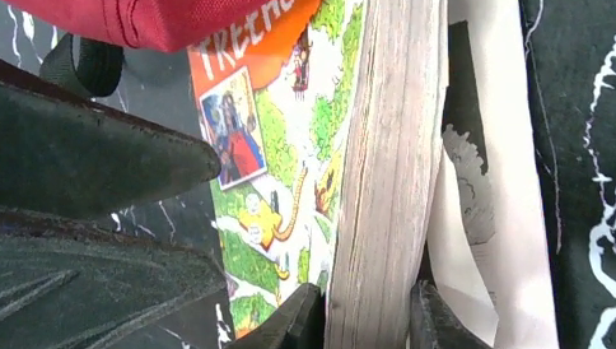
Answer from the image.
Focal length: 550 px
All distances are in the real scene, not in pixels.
| distance the spot at pixel (376,24) to the spot at pixel (120,319) | 0.10 m |
| the spot at pixel (78,343) z distance from camera | 0.15 m |
| the spot at pixel (24,42) depth value | 0.39 m |
| Euclidean the spot at pixel (145,65)–the spot at pixel (78,343) | 0.19 m |
